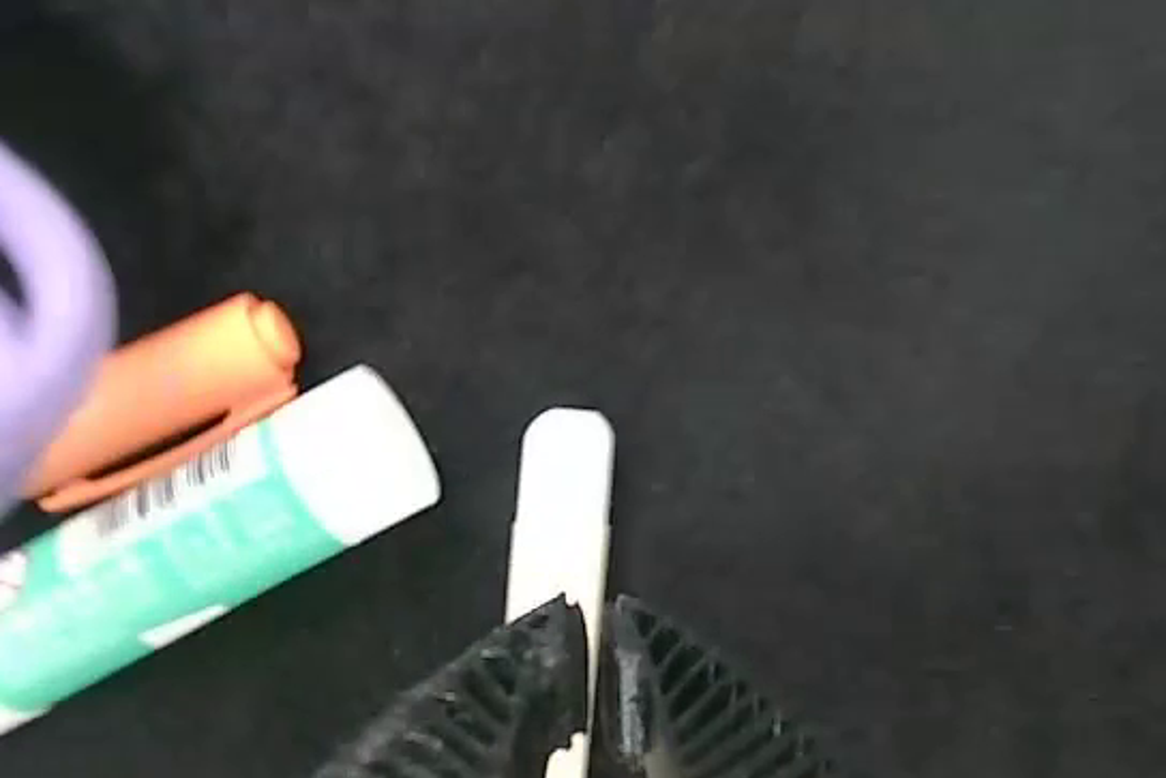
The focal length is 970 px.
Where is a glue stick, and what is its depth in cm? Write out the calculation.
Pixel: (331, 470)
Opposite edges: (154, 478), (226, 612)
Apparent size = √((226 - 154)² + (612 - 478)²) = 152 px
Actual size ≈ 2.0 cm
Distance from the camera = focal length · actual size / apparent size = 970 · 2.0 / 152 = 12.8 cm
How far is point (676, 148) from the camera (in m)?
0.136
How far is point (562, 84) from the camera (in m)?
0.135
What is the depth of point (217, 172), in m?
0.136
